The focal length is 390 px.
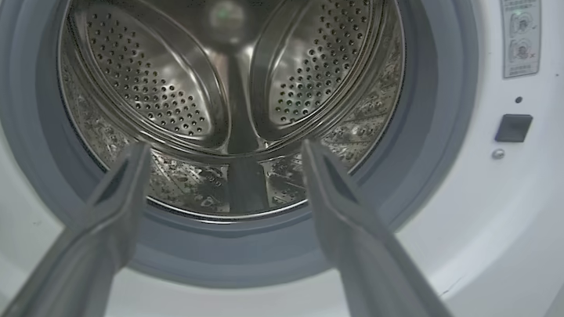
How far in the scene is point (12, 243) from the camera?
307mm

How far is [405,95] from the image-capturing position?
0.341 metres

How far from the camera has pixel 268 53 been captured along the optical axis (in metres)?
0.637

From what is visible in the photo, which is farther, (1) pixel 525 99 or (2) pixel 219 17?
(2) pixel 219 17

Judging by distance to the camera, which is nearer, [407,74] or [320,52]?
[407,74]

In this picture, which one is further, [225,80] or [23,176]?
[225,80]

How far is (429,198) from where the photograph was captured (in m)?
0.334

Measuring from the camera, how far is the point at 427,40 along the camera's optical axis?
0.277 m

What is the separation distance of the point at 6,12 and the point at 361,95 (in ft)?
1.771

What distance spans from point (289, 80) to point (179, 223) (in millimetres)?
367

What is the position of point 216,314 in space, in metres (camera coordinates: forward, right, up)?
(0.376, -0.064, -0.150)

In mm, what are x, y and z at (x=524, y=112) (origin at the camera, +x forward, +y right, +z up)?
(299, 175, 34)

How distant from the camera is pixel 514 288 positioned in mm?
370

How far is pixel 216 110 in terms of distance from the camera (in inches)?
26.67

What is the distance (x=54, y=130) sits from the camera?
288mm

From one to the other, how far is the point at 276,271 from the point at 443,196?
15.4 centimetres

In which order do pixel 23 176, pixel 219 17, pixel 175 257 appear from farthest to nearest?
pixel 219 17
pixel 175 257
pixel 23 176

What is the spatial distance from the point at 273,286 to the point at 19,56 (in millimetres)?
283

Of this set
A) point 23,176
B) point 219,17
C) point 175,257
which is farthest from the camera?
point 219,17

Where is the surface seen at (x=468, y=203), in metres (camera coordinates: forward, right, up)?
(0.339, 0.151, -0.037)

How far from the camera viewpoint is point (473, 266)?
0.355 metres

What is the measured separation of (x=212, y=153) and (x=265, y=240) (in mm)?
369

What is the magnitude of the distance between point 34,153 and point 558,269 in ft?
1.456
